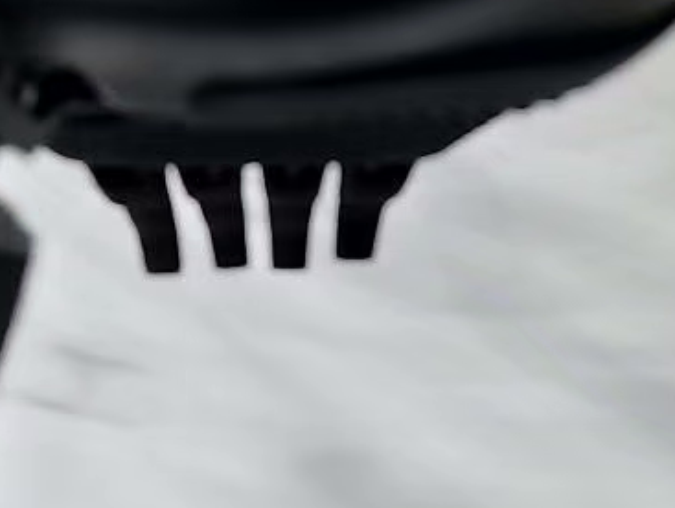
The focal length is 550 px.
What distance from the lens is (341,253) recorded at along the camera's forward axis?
0.129 meters

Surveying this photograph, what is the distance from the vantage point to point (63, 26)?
0.048 meters

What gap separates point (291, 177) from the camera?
11.0 cm

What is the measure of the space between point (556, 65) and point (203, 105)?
0.037 metres

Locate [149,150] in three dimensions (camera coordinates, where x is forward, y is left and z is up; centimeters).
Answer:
(6.7, 2.4, 1.3)

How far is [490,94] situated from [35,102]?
0.159 ft

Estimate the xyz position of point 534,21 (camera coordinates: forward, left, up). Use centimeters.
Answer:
(5.5, -1.8, 2.1)

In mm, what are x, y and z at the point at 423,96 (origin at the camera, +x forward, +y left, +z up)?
(63, -9, 17)

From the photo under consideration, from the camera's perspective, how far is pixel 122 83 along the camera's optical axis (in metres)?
0.055

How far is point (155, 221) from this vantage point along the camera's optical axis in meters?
0.123

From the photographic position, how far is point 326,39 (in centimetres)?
5.3

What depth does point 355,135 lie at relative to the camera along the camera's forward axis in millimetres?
70

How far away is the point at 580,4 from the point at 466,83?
0.039 feet

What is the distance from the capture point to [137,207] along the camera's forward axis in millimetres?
117

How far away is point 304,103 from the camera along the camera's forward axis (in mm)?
62
